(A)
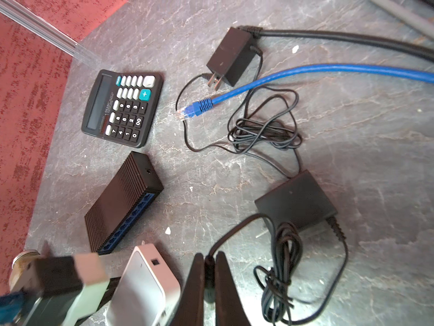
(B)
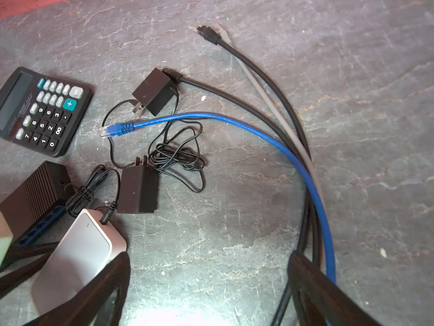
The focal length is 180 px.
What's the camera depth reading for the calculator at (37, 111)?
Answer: 11.0 in
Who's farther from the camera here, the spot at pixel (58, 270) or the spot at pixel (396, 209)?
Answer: The spot at pixel (58, 270)
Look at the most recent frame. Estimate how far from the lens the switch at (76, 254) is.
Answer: 7.7 in
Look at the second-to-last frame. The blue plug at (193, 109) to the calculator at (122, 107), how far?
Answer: 6.6 in
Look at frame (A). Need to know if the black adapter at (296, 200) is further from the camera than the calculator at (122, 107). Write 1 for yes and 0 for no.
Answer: 0
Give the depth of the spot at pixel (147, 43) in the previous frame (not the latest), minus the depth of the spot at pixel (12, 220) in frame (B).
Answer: 4.5 in
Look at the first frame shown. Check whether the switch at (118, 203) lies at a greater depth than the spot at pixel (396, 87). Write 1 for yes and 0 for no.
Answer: 1
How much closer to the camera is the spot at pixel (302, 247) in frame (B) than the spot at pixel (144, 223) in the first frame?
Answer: 3.2 in
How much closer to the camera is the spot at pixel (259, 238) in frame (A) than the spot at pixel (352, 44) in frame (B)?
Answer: 1.7 in
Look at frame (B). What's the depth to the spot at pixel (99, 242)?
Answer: 7.6 in
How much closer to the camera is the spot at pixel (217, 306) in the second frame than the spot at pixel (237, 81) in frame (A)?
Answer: 1.7 in
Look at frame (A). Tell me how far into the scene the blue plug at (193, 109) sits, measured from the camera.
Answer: 8.2 in
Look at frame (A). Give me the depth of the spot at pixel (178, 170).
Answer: 9.5 in
